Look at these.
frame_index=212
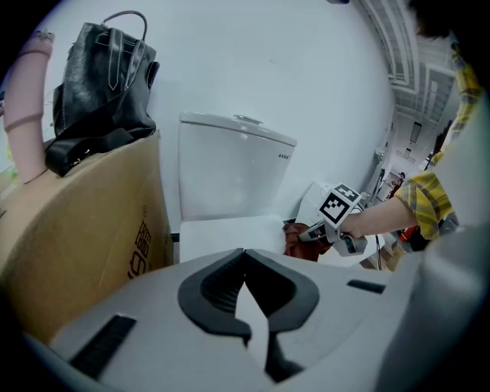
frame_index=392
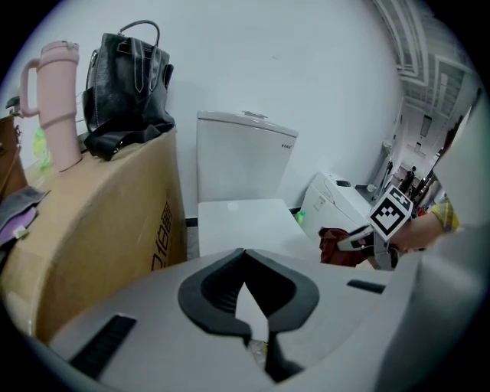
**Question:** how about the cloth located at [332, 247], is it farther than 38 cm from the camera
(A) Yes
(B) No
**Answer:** B

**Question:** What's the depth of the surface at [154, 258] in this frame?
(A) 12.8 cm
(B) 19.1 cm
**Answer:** B

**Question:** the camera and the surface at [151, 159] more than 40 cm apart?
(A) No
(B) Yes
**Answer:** A

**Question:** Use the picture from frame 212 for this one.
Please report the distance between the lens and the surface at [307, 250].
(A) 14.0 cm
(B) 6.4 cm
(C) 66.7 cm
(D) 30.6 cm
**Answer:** D

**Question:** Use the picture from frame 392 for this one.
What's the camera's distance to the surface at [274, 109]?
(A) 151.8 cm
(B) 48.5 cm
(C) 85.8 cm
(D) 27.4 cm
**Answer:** B

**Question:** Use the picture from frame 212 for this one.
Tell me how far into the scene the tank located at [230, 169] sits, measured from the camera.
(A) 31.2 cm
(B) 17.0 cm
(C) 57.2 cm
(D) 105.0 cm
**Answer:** A

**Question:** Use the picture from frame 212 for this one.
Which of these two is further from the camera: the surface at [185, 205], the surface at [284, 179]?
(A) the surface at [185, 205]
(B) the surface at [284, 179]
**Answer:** B

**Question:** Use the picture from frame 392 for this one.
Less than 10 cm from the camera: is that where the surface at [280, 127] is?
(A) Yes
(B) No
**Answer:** B

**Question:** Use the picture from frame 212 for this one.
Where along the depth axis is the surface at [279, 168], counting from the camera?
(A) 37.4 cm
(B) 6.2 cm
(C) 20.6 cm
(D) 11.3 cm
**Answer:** A

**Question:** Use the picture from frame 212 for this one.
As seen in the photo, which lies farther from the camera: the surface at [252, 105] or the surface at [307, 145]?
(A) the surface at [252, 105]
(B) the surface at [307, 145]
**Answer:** B

